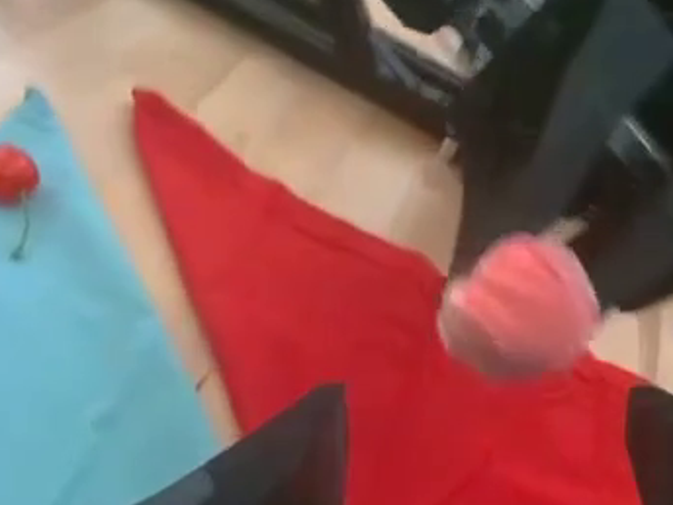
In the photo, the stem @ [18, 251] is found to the left of the gripper.
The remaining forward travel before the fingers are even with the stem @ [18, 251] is 17.2 cm.
